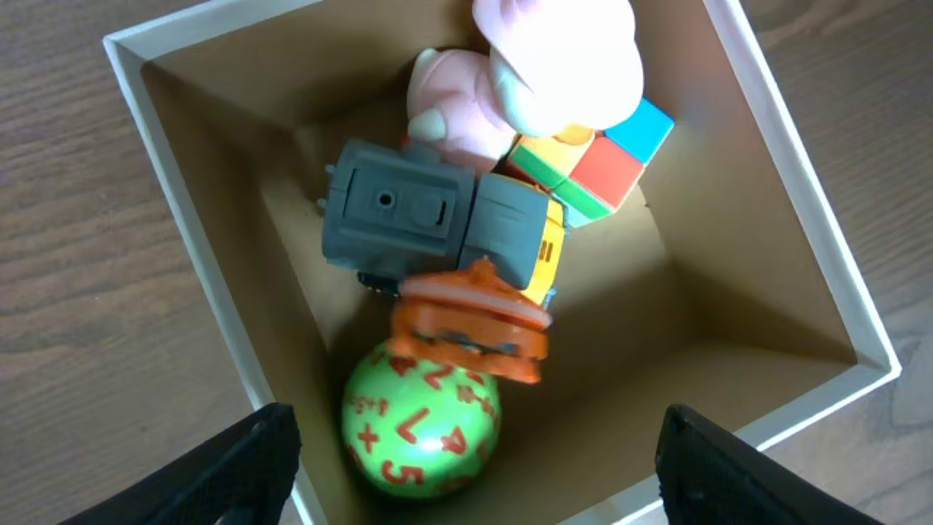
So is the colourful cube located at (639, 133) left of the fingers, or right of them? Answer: right
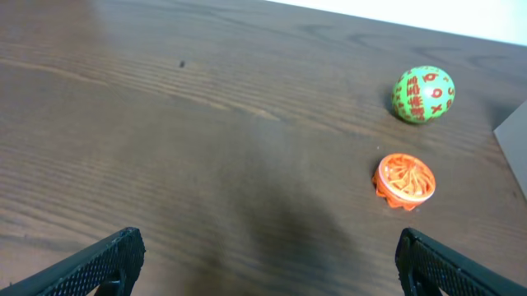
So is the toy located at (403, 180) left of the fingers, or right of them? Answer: right
